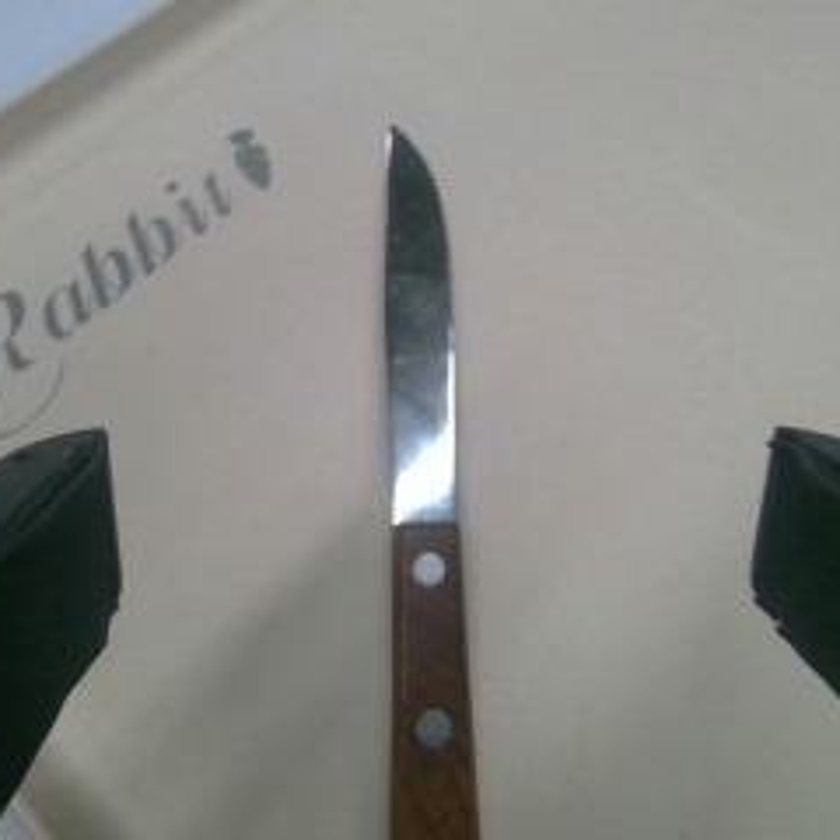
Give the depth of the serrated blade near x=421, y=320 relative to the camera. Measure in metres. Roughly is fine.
0.17 m
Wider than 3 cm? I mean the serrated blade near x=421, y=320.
no
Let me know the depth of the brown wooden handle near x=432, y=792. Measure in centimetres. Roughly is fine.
13 cm
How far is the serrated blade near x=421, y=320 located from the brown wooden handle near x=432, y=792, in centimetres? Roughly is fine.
10 cm
